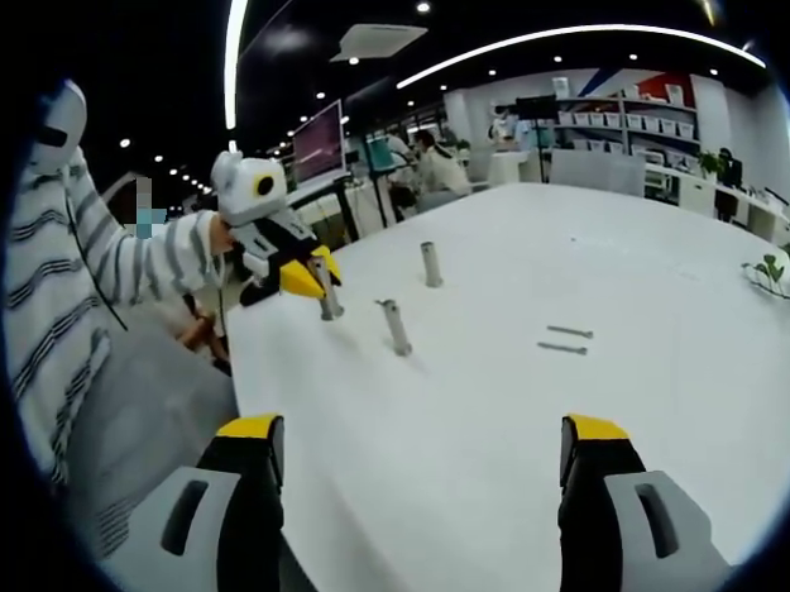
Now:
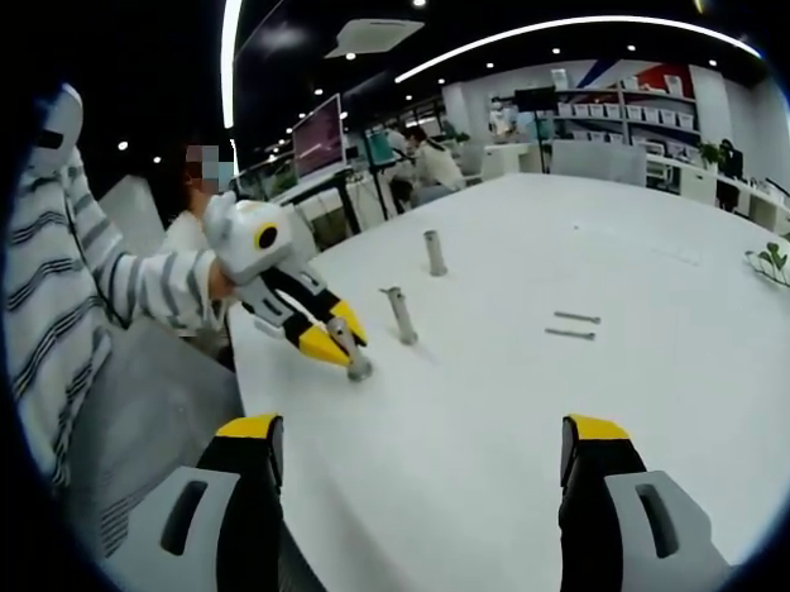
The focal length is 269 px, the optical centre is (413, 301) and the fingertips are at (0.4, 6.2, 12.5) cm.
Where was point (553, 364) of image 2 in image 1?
[546, 378]
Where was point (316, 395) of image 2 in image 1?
[314, 400]
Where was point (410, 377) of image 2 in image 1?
[405, 387]
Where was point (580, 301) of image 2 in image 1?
[576, 314]
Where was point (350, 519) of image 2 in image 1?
[349, 521]
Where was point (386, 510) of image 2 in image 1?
[380, 515]
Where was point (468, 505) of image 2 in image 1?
[462, 512]
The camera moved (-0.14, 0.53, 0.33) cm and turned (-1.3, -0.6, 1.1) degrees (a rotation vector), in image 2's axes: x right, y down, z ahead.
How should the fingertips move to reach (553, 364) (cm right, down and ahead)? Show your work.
Match in image 1: (546, 378)
Lens distortion: too large to triangulate
Estimated depth ≈ 20.8 cm
Right of the camera ≈ 12.2 cm
Down from the camera ≈ 5.5 cm
Offset = (right, down, depth) - fingertips = (12.2, 5.5, 20.8) - (0.4, 6.2, 12.5) = (11.8, -0.7, 8.3) cm
If I closed now, would that point be between the fingertips? no
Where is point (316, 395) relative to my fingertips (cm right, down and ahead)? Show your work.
Match in image 1: (314, 400)
Lens distortion: small
With the camera's turn undone = (314, 400) rotated by (1.3, 0.6, -1.1) degrees = (320, 395)
Parallax in x = 320 - 316 = 4 px, too small to triangulate
Estimated depth ≈ 24.5 cm
Right of the camera ≈ -9.7 cm
Down from the camera ≈ 9.3 cm
Offset = (right, down, depth) - fingertips = (-9.7, 9.3, 24.5) - (0.4, 6.2, 12.5) = (-10.1, 3.1, 12.0) cm
If I closed now, would that point be between the fingertips? no
